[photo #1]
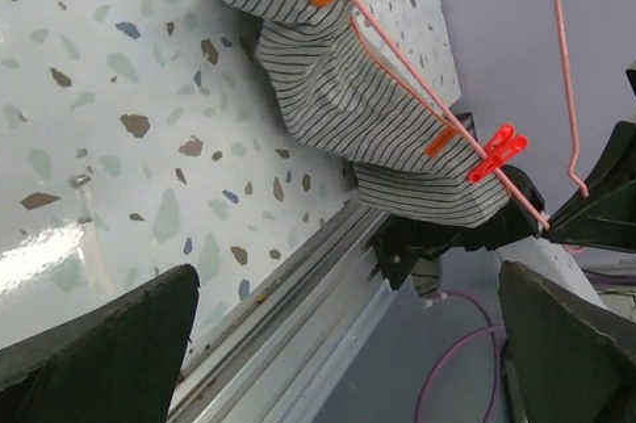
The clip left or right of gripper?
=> Right.
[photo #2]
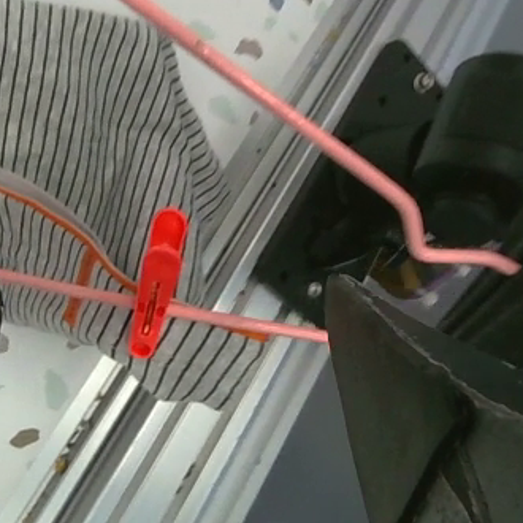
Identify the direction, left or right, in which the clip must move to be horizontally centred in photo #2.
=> Right.
